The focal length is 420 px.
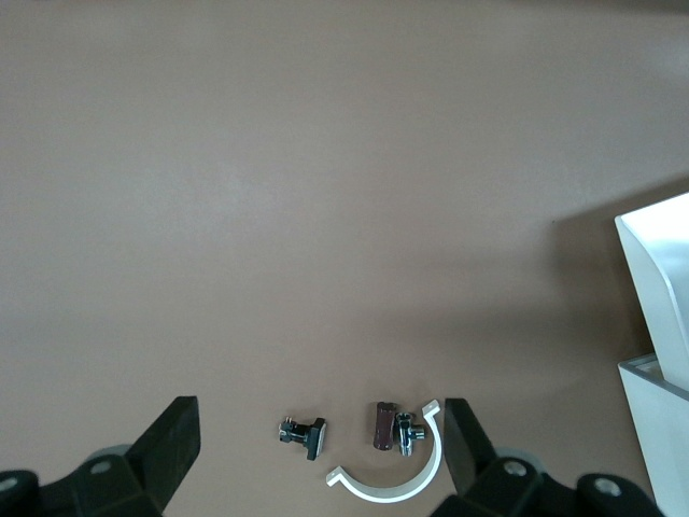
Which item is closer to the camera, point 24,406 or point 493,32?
point 493,32

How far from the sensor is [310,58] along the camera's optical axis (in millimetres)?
576

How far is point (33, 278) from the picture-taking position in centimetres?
60.4

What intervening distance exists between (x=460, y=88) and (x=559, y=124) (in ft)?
0.48

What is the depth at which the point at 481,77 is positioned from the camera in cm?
57.5

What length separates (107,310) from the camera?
1.990ft

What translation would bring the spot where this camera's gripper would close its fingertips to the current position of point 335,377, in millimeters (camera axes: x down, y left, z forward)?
(105, 8, 446)

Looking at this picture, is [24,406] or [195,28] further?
[24,406]

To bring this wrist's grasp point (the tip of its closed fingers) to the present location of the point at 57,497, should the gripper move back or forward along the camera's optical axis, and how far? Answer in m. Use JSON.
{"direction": "back", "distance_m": 0.064}

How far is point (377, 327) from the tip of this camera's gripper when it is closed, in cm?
44.4

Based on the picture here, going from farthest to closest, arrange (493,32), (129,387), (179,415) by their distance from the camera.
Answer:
1. (129,387)
2. (493,32)
3. (179,415)

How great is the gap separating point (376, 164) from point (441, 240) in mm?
142

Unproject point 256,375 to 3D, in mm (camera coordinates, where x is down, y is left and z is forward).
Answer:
(164, 134, 611)

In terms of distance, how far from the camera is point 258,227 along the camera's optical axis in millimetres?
595

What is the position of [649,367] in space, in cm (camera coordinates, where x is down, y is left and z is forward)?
(14.6, -42.0, 57.6)

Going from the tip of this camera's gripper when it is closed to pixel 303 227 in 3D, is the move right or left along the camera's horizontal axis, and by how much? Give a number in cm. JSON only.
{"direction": "left", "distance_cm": 5.3}

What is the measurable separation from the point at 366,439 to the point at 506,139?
0.48 meters

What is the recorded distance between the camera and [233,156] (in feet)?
1.93

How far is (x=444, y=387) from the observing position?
60.9cm

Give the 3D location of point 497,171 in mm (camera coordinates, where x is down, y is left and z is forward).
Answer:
(-128, -211, 585)

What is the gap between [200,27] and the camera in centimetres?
57.4

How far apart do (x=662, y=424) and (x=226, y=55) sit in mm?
763

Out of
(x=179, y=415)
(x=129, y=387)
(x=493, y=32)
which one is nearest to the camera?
(x=179, y=415)

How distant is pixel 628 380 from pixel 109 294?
0.75 meters

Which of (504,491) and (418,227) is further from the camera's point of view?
(418,227)

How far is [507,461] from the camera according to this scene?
4.30 inches

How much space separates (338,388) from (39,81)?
60.8 cm
